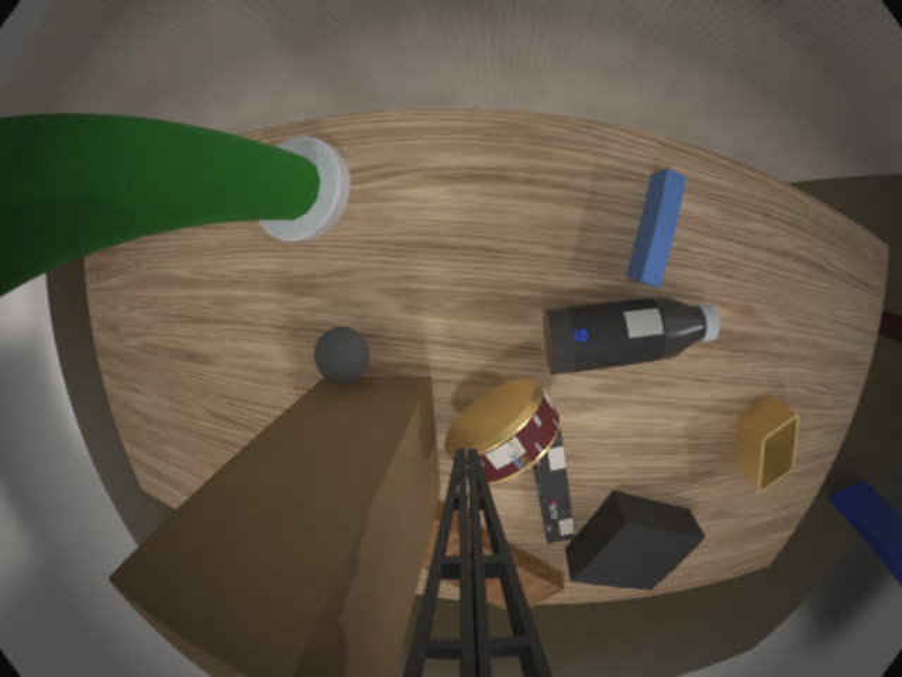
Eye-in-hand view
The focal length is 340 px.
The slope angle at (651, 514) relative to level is 90 degrees.
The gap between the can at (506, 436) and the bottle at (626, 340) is 1.1 cm.
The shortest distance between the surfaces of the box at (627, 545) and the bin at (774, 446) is 7.5 cm.
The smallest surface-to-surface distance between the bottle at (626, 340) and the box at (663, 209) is 0.8 cm.
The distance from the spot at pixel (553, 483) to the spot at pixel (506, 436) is 13.3 cm.
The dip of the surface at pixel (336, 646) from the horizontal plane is 90 degrees.
